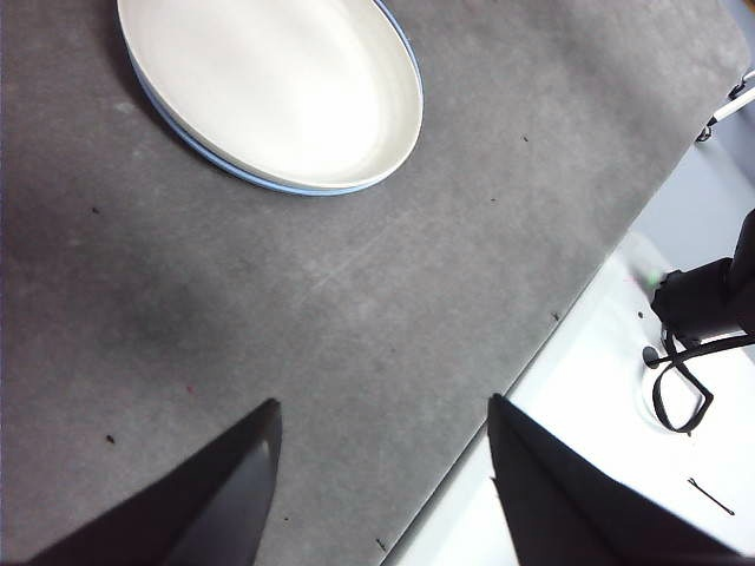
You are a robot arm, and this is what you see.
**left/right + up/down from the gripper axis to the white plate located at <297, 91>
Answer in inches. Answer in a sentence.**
The sideways and vertical offset from the gripper's axis to the white plate located at <297, 91> is 2.5 in to the left and 2.6 in up.

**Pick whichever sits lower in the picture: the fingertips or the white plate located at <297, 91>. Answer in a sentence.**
In the picture, the fingertips appear lower than the white plate located at <297, 91>.

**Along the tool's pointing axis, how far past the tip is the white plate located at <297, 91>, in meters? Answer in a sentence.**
The approach depth from the fingertips to the white plate located at <297, 91> is about 0.294 m.

